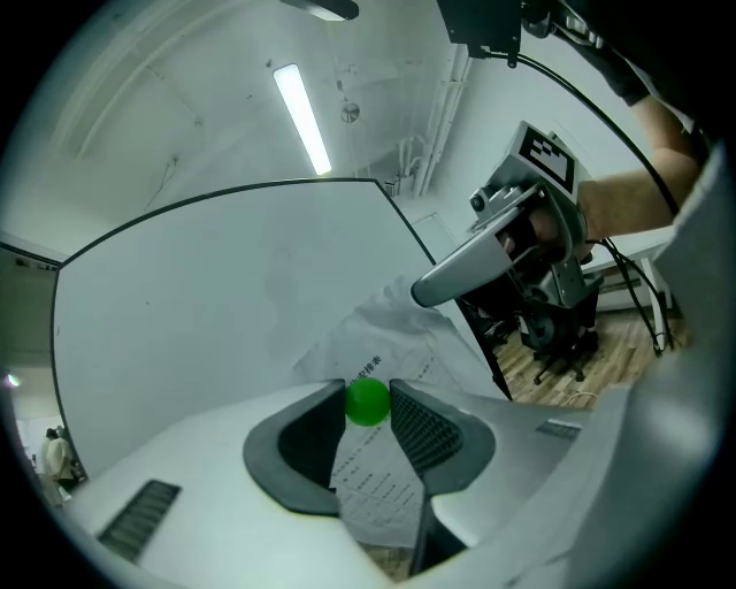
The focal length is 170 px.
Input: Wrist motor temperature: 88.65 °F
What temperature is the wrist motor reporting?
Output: The wrist motor is reporting 88.65 °F.
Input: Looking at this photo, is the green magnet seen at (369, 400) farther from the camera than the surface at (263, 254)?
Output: no
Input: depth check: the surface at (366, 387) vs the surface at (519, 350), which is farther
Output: the surface at (519, 350)
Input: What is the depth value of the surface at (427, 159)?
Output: 215 centimetres
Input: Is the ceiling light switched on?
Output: Yes, it's lit.
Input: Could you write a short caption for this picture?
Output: A fisheye view from a gripper facing a whiteboard, with a sheet of paper in front and a second handheld device at the right.
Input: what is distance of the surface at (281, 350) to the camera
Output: 29 centimetres
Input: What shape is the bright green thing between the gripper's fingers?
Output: Round
